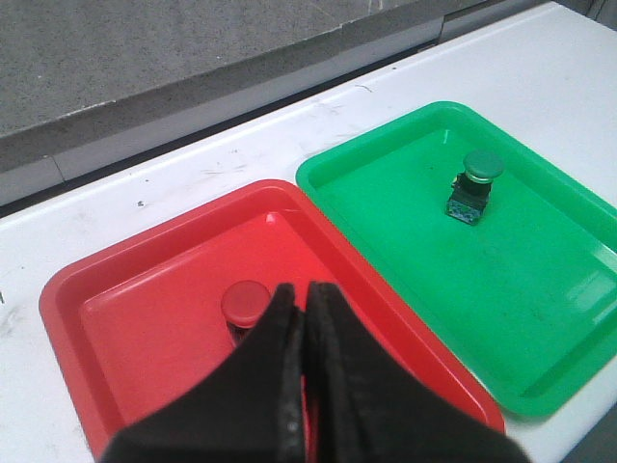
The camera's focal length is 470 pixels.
Prompt: Tell me the distance from the viewpoint to the spot at pixel column 466, row 353. Give it in inches.
Response: 14.9in.

Prompt: From the camera's point of view, which is nearer: the spot at pixel column 386, row 69 or the spot at pixel column 450, row 208?
Response: The nearer one is the spot at pixel column 450, row 208.

Prompt: Give me the range from the camera to the spot at pixel column 82, row 346. Give it in inches.
Response: I'd say 15.1in.

Prompt: Is the gap between the camera and the spot at pixel column 118, row 160 smaller than 40in?
Response: yes

Prompt: 30in: is the spot at pixel column 588, row 167 farther than that from the camera?
Response: no

Prompt: Any idea how far the spot at pixel column 450, row 208 is from the spot at pixel column 588, row 167? Give it in inches.
Response: Close to 8.1in.

Prompt: Give the depth of the spot at pixel column 359, row 322 relative to the camera. Give it in inches.
Response: 3.9in.

Prompt: how far is the spot at pixel column 118, row 160 from the spot at pixel column 466, row 353 in real life
Give it in inches.
Response: ~16.6in

